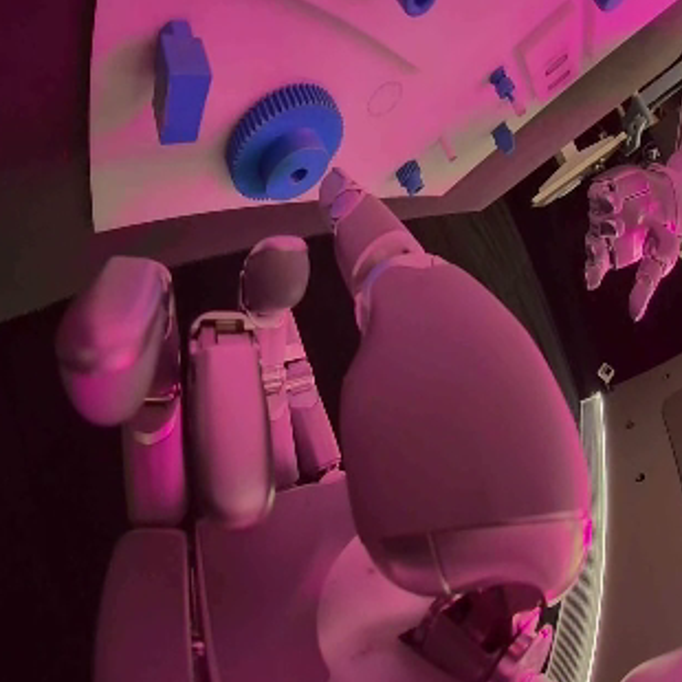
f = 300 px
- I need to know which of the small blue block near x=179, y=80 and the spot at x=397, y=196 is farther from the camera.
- That would be the spot at x=397, y=196.
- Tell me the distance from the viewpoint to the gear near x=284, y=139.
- Roughly 4.5 inches from the viewpoint.
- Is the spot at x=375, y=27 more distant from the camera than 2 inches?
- yes
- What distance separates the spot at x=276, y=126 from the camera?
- Around 4.3 inches.
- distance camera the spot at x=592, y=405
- Around 82.4 inches.
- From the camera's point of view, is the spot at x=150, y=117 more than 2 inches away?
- yes
